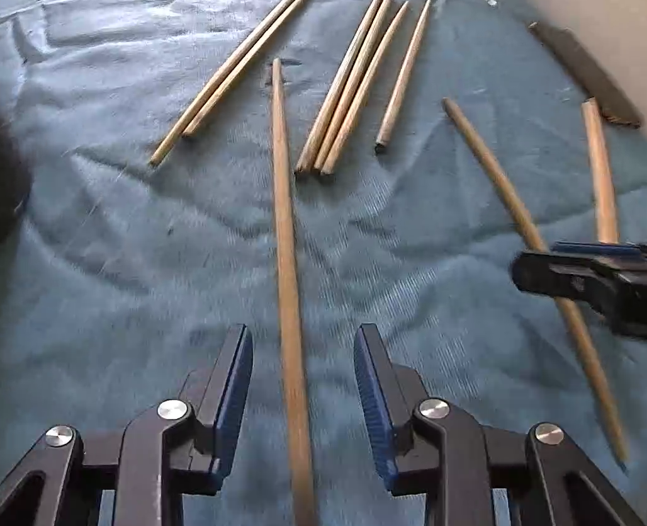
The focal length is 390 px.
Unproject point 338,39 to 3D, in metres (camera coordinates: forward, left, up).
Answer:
(0.239, -0.012, 0.156)

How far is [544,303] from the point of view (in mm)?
172

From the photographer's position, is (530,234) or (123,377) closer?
(123,377)

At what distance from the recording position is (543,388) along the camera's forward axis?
151mm

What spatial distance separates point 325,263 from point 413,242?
43 millimetres

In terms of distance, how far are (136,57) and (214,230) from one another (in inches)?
5.56

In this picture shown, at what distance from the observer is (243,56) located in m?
0.210

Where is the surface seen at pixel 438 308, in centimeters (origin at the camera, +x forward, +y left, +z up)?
(16.0, -4.9, -2.0)

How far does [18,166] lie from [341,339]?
0.161m

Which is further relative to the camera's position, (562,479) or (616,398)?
(616,398)

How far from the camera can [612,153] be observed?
25.7 cm

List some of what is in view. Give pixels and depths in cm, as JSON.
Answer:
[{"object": "chopstick", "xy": [505, 187], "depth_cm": 20.2}, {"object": "blue cloth", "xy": [118, 292], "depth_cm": 13.6}]

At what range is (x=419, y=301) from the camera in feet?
0.525

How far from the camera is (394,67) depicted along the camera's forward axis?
0.237 metres

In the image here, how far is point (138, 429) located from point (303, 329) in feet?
0.271

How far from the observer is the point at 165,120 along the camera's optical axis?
0.178 metres

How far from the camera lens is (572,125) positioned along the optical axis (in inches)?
10.19

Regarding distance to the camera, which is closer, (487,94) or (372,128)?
(372,128)
